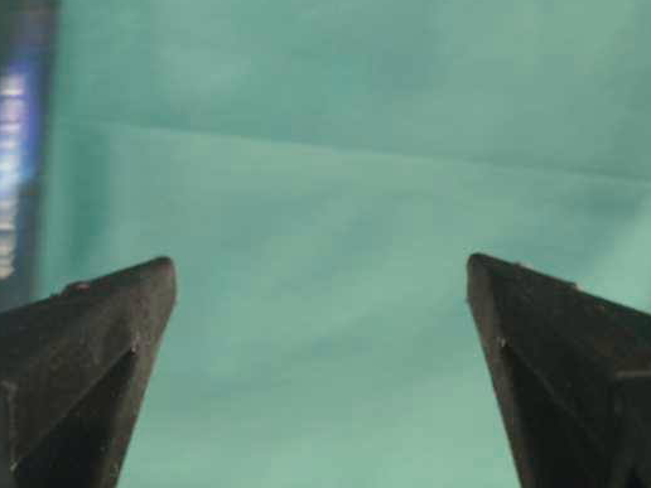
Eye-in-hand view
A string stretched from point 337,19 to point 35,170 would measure 14.4 cm.
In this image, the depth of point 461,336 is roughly 38.1 cm.
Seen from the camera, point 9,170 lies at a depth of 32.5 cm.
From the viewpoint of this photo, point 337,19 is 34.5 cm away.
